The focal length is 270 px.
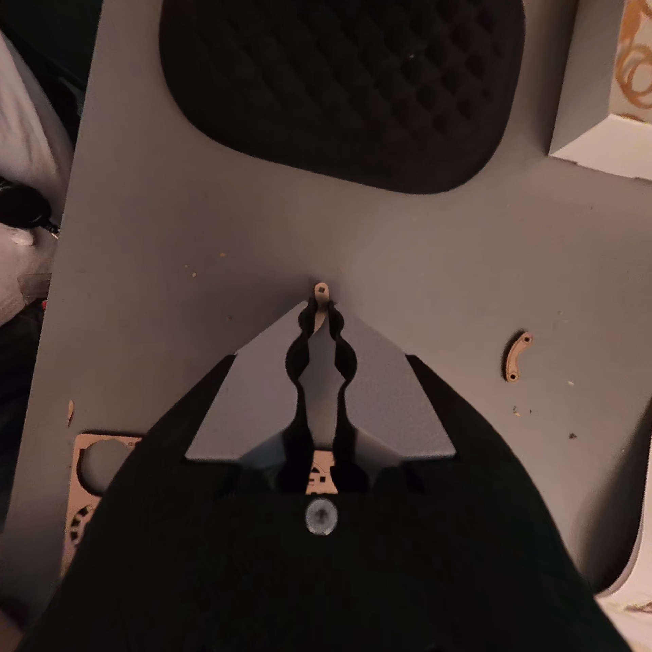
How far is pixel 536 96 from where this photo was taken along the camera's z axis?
160mm

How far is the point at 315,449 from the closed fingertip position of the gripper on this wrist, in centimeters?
8.4

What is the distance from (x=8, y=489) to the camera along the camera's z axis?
25.7 centimetres

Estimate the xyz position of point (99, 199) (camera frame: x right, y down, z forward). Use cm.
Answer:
(-12.0, -6.7, 14.5)

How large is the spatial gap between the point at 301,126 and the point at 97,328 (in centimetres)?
14.9

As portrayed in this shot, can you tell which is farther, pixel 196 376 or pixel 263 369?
pixel 196 376

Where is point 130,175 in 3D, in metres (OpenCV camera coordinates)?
(-0.104, -0.080, 0.146)

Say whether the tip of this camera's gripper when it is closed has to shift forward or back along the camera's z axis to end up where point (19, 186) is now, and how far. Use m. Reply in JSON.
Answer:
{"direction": "forward", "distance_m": 0.028}

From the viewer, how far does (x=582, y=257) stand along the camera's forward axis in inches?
6.52

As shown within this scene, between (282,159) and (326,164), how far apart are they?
24mm

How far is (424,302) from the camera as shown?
0.16 metres

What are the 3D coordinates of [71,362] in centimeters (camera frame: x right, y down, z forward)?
(-13.6, 2.0, 14.6)

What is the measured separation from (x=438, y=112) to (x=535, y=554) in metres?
0.17

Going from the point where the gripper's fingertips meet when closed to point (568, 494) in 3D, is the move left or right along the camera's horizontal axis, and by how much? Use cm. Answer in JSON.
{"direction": "right", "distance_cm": 15.2}

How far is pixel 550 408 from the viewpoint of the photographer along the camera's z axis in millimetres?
167

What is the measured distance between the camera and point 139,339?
0.488ft

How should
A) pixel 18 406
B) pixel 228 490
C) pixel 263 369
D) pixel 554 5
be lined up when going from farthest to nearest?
1. pixel 18 406
2. pixel 554 5
3. pixel 263 369
4. pixel 228 490

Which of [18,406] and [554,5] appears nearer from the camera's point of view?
[554,5]

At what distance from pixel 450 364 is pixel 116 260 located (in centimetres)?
19.5

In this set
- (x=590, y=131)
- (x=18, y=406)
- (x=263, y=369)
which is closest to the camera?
(x=263, y=369)

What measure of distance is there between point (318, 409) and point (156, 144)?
6.65 inches

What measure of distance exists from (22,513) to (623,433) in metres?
0.35

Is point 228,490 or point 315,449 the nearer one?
point 228,490

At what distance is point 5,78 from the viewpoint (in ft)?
0.60

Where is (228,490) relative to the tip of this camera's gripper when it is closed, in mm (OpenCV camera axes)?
(-20, 49, -94)

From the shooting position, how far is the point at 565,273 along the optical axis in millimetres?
165

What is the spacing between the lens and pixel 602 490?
17.1 cm
